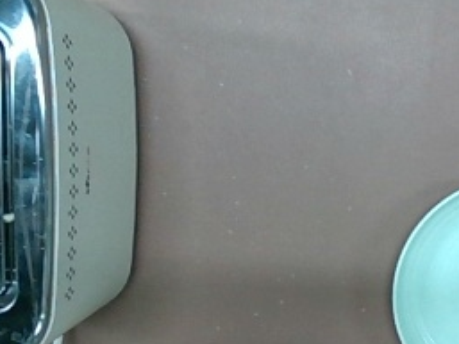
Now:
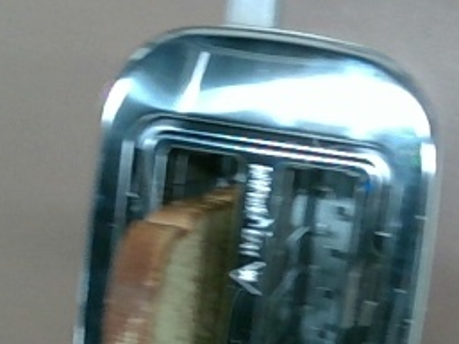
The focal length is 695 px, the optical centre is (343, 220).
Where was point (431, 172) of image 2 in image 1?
[38, 40]
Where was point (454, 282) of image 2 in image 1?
[185, 167]
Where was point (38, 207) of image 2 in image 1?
out of view
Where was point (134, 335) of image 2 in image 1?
out of view
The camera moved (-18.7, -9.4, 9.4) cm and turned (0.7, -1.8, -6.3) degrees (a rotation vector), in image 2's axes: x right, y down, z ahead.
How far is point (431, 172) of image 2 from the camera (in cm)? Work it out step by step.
In image 1: (38, 40)
Lens distortion: small
With the camera's turn undone = (38, 40) rotated by (-0.7, 1.8, 6.3) degrees = (85, 21)
Shift in x = 85 - 431 = -346 px
Pixels from centre = 85 - 343 = -258 px
Depth = (focal length * move right - pixels from centre * move ahead) / shift = (695 * (-18.7) - (-258) * 9.4) / (-346) = (-12996.5 - (-2425.2)) / (-346) = -10571.3 / (-346) = 30.6 cm
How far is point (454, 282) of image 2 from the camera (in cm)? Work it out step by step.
In image 1: (185, 167)
Lens distortion: small
With the camera's turn undone = (185, 167) rotated by (-0.7, 1.8, 6.3) degrees = (214, 160)
Shift in x = 214 - 454 = -240 px
Pixels from centre = 214 - 343 = -129 px
Depth = (focal length * move right - pixels from centre * move ahead) / shift = (695 * (-18.7) - (-129) * 9.4) / (-240) = (-12996.5 - (-1212.6)) / (-240) = -11783.9 / (-240) = 49.1 cm
